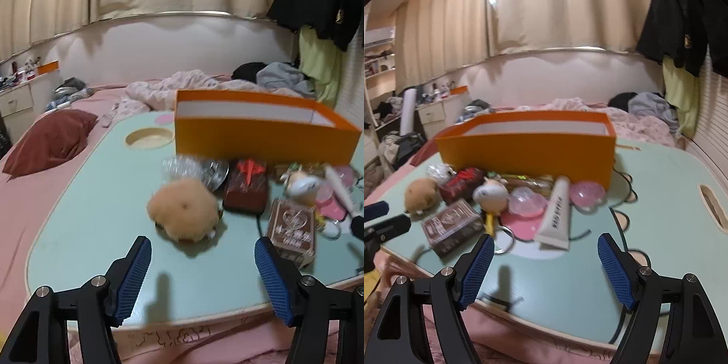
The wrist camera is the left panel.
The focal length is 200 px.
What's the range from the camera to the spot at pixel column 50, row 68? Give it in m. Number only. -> 1.139
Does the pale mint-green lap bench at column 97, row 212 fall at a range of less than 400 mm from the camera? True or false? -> True
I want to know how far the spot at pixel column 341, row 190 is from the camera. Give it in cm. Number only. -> 17.6
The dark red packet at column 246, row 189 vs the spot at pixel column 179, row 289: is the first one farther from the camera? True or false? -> True
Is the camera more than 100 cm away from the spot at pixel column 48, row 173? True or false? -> False
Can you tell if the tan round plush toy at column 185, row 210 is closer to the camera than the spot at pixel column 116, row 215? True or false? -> True
